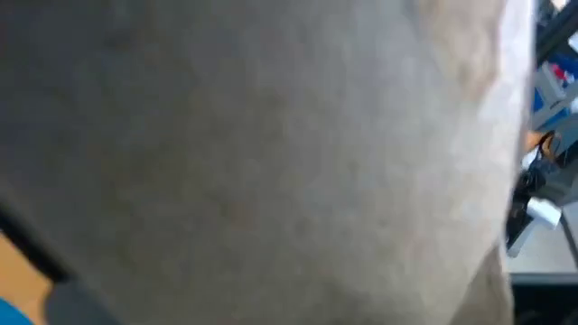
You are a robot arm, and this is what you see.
What's the camera's distance to the spot at x=107, y=153?
Answer:
64 mm
I'd like the distance from the camera to the spot at x=265, y=200.
Answer:
70 mm
Quick sanity check: the spot at x=268, y=226 more than 41 mm out from the camera?
Answer:
Yes
Estimate the true distance between the spot at x=343, y=223 and the spot at x=133, y=76.
Answer:
59 mm
Find the depth of the spot at x=244, y=100.
Answer:
67 mm
